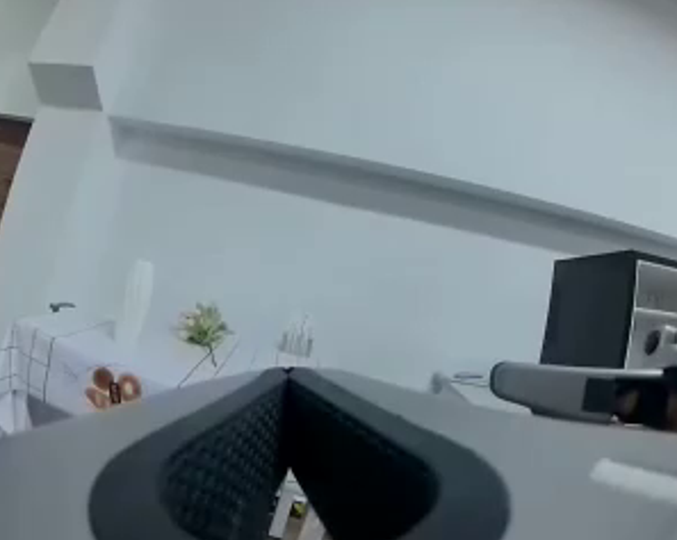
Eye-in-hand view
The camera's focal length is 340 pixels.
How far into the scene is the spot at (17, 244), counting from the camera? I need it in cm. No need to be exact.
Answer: About 112 centimetres
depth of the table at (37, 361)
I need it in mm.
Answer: About 602 millimetres
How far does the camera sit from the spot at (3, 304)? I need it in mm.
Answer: About 1111 millimetres
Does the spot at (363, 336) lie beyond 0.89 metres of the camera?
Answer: Yes
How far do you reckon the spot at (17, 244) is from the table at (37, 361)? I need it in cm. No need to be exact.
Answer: About 93 centimetres
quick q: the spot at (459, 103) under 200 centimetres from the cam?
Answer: Yes
